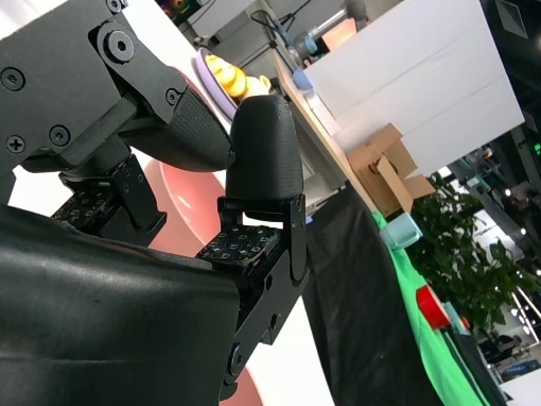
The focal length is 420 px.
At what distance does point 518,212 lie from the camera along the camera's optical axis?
14.690ft

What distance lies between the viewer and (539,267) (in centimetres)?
444.6

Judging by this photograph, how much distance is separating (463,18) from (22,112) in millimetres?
2186

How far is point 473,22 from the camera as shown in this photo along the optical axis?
189.7cm

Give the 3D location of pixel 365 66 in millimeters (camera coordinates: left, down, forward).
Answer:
(-452, -653, 2002)

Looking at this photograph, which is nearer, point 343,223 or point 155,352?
point 155,352

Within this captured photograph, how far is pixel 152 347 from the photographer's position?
7.1 cm

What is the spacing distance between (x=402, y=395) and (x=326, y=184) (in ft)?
4.32

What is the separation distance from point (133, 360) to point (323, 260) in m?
1.06

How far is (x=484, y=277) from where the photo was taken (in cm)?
347.9

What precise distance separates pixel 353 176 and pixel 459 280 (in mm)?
2003

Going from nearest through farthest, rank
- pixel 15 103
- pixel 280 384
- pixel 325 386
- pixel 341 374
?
1. pixel 15 103
2. pixel 280 384
3. pixel 325 386
4. pixel 341 374

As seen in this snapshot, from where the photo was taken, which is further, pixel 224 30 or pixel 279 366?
pixel 224 30

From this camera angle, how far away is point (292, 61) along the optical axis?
2071mm

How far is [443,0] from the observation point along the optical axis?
72.32 inches

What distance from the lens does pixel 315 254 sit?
113.6 centimetres

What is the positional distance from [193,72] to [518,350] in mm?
4782

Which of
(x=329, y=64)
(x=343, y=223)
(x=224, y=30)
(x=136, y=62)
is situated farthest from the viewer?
(x=224, y=30)

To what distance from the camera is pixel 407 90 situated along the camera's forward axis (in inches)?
81.88

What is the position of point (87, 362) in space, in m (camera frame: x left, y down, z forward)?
(0.027, 0.024, 0.061)

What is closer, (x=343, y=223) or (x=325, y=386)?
(x=325, y=386)

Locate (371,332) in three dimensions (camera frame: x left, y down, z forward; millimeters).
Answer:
(-221, 282, 937)

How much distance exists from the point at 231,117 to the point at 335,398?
61.8cm
